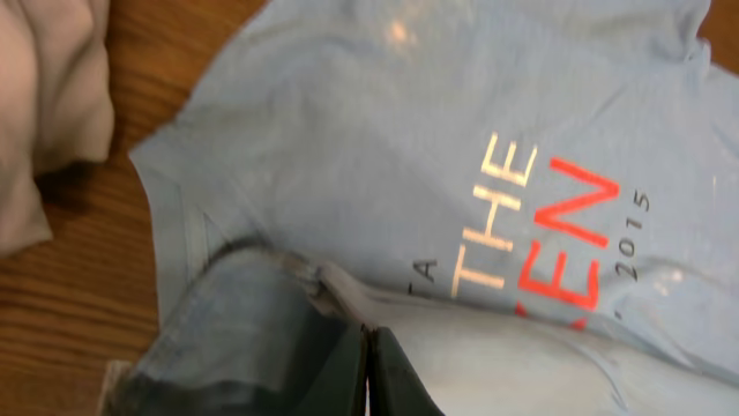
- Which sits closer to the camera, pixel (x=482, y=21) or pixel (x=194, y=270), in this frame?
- Pixel (x=194, y=270).
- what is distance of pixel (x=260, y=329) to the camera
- About 7.6 inches.
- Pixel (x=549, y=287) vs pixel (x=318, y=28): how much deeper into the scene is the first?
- About 1.6 inches.
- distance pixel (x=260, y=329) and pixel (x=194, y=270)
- About 1.7 inches.
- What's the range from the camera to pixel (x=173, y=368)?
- About 7.2 inches.
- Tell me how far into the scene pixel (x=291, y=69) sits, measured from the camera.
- About 7.5 inches.
